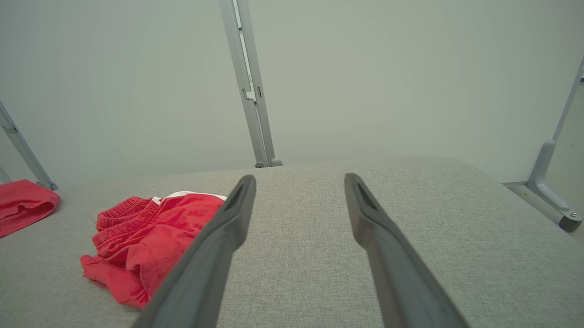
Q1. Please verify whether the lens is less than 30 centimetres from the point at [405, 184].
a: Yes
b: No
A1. b: No

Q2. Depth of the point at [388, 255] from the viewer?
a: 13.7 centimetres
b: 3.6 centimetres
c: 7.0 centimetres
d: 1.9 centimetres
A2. c: 7.0 centimetres

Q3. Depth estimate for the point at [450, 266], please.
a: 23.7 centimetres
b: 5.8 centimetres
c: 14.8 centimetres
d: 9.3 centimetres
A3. a: 23.7 centimetres

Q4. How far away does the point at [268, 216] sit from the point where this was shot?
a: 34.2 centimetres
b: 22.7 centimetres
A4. a: 34.2 centimetres

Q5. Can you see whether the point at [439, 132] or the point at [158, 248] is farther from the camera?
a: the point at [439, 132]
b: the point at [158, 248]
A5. a: the point at [439, 132]

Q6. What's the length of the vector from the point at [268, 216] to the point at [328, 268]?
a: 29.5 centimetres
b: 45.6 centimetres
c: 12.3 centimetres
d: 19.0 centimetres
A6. c: 12.3 centimetres

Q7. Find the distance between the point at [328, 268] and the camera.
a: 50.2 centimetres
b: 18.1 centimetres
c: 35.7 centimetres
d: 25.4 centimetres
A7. d: 25.4 centimetres

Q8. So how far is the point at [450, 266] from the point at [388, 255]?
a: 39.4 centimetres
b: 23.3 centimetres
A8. b: 23.3 centimetres

